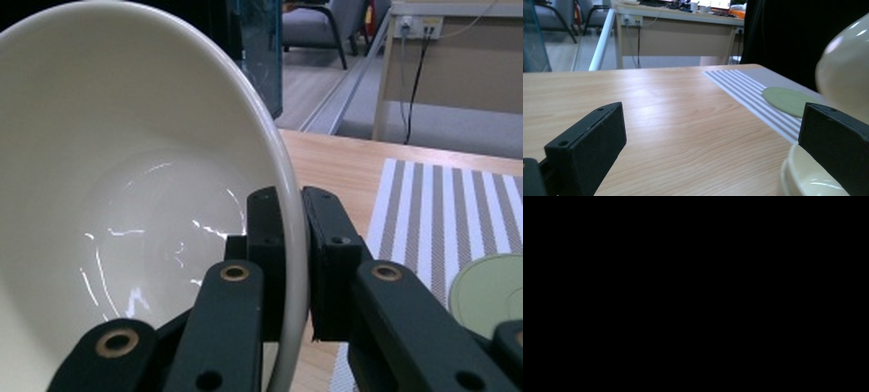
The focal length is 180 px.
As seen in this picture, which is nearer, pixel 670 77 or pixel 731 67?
pixel 670 77

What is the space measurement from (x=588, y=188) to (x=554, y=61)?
258.4cm

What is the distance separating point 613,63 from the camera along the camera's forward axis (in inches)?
72.56

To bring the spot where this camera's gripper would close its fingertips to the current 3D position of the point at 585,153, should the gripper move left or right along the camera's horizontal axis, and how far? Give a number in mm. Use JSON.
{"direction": "left", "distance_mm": 48}

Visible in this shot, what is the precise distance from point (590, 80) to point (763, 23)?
1.448m

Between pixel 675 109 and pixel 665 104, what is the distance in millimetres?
28

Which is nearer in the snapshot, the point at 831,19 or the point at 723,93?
the point at 723,93

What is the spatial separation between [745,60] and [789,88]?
3.909 feet

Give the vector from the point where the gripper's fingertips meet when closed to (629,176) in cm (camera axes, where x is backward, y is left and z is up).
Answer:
(-10.6, 9.3, -9.1)

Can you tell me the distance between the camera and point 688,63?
8.695 ft

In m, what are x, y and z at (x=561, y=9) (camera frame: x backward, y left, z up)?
(-2.589, 1.979, 1.307)

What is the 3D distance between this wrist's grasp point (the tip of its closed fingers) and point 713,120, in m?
0.241

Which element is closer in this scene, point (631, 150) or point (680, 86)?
point (631, 150)

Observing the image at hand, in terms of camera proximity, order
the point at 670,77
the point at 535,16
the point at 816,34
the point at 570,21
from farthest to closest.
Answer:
the point at 570,21, the point at 535,16, the point at 816,34, the point at 670,77

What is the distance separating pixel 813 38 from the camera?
3.770 ft

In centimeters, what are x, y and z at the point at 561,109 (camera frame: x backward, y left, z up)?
(-31.2, 23.8, -2.1)

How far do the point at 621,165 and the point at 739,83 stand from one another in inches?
15.85

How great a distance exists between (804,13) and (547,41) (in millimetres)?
3303

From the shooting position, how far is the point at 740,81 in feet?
1.809

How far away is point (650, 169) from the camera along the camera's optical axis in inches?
9.18

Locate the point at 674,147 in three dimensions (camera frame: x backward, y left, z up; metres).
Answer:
(-0.273, 0.033, -0.076)

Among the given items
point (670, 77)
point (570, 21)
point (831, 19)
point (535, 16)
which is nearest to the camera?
point (670, 77)

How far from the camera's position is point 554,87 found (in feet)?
1.216

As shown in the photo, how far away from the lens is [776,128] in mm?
354

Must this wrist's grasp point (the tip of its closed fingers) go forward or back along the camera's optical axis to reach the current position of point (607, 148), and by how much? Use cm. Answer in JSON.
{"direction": "back", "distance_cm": 3.8}

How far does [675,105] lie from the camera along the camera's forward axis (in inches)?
14.80

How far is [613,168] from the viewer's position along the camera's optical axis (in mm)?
226
